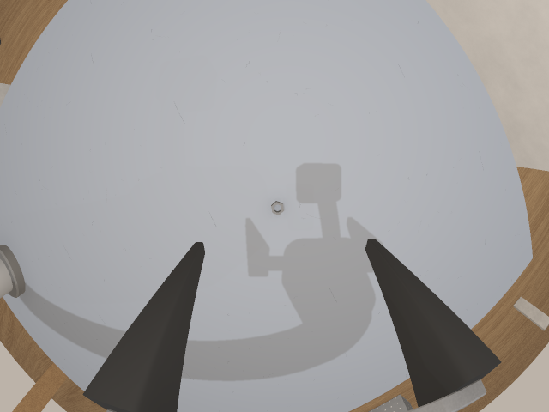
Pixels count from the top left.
- Is point column 51, row 160 on the gripper's right or left side? Answer in a sentence.
- For alignment with point column 51, row 160, the direction of travel is left.
- Point column 51, row 160: how far in front of the fingers, along the direction the hand points (cm)? Answer in a sentence.
- Point column 51, row 160 lies ahead of the gripper tips, along the gripper axis, by 10.7 cm.
- In the camera on the hand, point column 87, row 24 is how much up or down from the gripper center line (cm)? Answer in a sentence.
- Seen from the wrist camera, point column 87, row 24 sits off the gripper axis vertically, at 17.5 cm up.
- Give the distance from the end effector fingertips to the nut at column 277, row 203. [cm] Answer in a sentence.
- The straight-line distance between the gripper tips and the nut at column 277, row 203 is 8.3 cm.
- how much further forward from fingertips to point column 362, row 140
[cm] Answer in a sentence.
- The axial distance from the jaws to point column 362, row 140 is 9.8 cm.
- Tell me how to nudge the arm so it's aiming right at point column 362, row 140. [cm] Answer in a sentence.
- Aiming the tool tip at point column 362, row 140 without moving forward requires 7.1 cm to the right and 3.0 cm up.
- If the gripper were to line up with point column 87, row 24, would it shift left or right? Answer in a sentence.
- The lateral correction needed for point column 87, row 24 is to the left.
- In the image, to point at point column 51, row 160, up or down for the end effector? Answer in a sentence.
- For the jaws to point directly at point column 51, row 160, the camera frame direction is up.
